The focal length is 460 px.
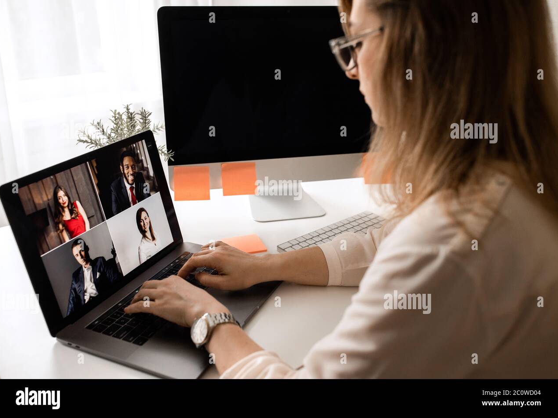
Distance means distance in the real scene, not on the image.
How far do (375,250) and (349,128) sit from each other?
0.39 metres

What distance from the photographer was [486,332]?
518 mm

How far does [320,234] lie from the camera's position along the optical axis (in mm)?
1053

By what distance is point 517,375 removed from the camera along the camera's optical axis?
58cm

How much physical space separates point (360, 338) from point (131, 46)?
6.26ft

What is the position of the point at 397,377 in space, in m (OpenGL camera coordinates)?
(0.14, -0.19, -0.53)

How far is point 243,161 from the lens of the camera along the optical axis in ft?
3.70

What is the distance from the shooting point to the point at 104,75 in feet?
6.64

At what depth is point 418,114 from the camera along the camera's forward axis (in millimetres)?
581

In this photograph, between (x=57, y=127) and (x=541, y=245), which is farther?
(x=57, y=127)

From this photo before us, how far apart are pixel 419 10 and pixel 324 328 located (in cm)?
49

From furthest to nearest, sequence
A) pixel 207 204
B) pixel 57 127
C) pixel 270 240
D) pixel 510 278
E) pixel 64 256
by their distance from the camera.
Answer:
1. pixel 57 127
2. pixel 207 204
3. pixel 270 240
4. pixel 64 256
5. pixel 510 278

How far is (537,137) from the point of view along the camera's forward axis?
1.87ft

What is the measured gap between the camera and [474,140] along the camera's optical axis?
55 cm

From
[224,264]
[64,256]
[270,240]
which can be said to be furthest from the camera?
[270,240]

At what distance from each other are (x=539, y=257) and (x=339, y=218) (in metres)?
0.68

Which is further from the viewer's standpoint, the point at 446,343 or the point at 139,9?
the point at 139,9

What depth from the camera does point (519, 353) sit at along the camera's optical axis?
0.55 m

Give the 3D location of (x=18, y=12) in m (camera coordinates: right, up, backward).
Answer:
(-0.99, 0.75, -1.74)

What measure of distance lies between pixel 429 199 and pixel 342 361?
0.70ft

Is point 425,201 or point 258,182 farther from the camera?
point 258,182

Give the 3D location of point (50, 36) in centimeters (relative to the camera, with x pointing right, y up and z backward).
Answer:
(-91, 69, -183)

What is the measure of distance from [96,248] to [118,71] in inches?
57.5
